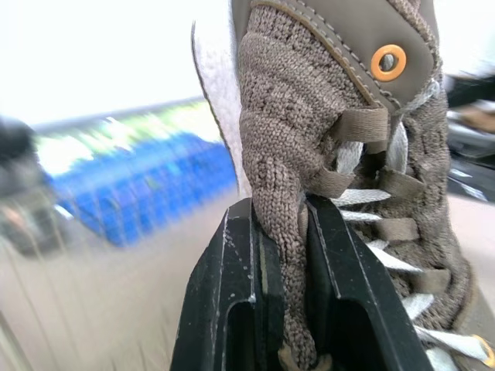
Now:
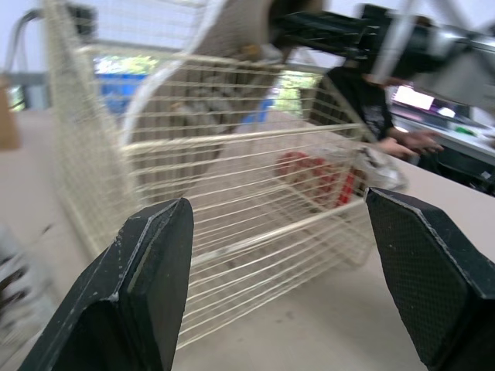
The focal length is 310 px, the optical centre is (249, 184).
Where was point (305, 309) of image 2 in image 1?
out of view
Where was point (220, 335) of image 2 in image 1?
out of view
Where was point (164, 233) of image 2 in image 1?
on the gripper
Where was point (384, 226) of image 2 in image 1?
on the gripper
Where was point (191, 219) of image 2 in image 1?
on the gripper
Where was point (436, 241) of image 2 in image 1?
on the gripper
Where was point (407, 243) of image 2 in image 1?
on the gripper
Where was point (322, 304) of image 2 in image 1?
out of view
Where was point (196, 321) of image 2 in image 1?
out of view
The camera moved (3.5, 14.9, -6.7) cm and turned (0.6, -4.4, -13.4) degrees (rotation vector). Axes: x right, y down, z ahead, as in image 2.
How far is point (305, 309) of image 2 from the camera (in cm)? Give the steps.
Match in image 1: out of view, so can't triangulate
Depth: about 26.9 cm
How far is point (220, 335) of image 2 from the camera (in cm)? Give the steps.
Match in image 1: out of view, so can't triangulate
Depth: about 23.1 cm
